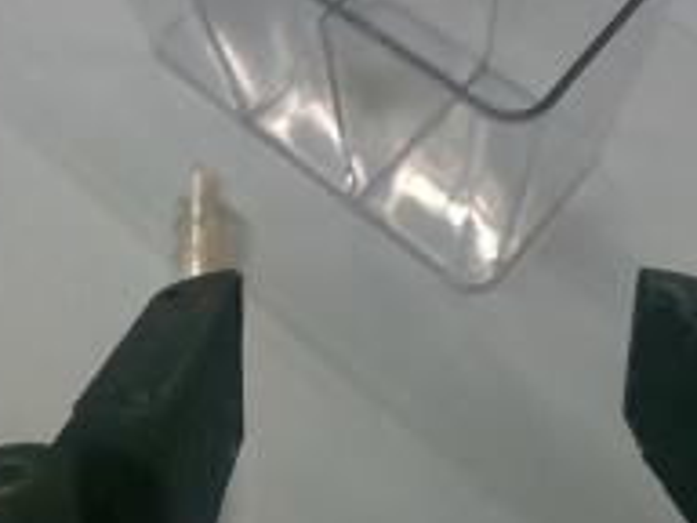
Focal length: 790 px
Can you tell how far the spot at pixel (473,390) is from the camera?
19.4cm from the camera.

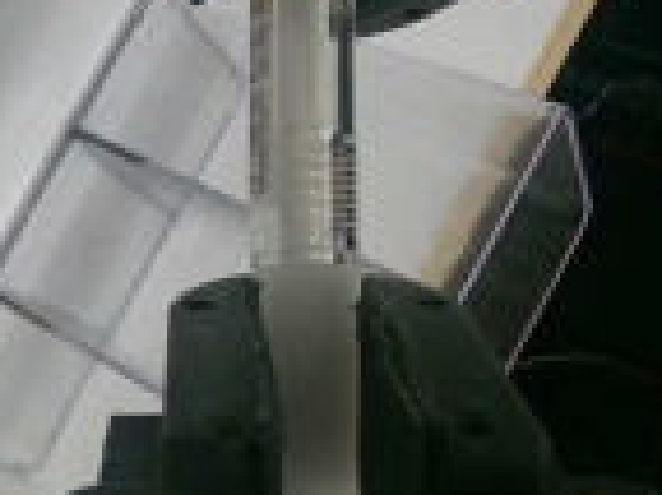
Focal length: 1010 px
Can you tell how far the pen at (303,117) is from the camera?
9.2cm from the camera.

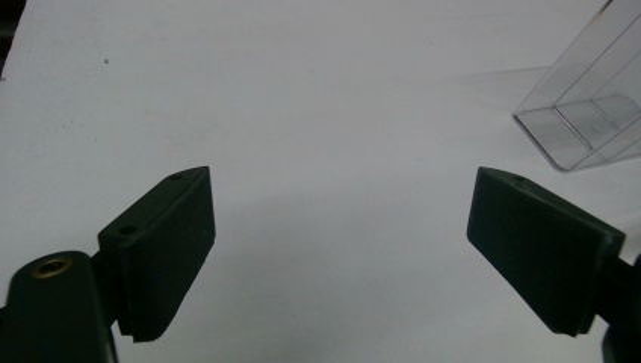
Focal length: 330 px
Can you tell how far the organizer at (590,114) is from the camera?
20.1cm from the camera.

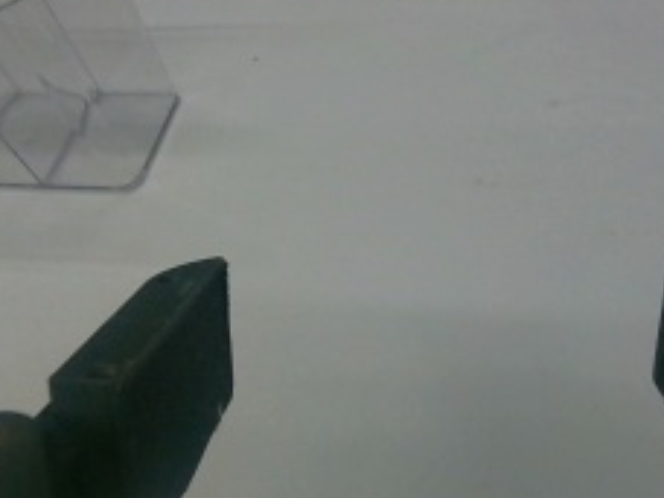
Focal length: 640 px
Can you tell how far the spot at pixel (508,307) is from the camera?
20.4cm from the camera.

